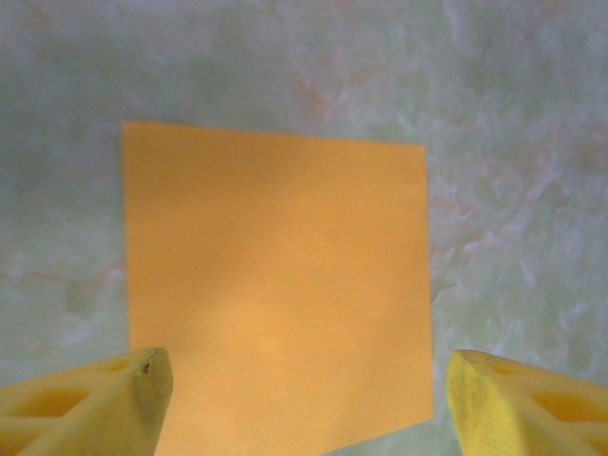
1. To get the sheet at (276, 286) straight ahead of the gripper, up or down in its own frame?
down
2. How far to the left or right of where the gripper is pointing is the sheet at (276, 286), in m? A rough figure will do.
left 0.02 meters
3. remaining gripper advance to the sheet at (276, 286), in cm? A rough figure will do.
11 centimeters
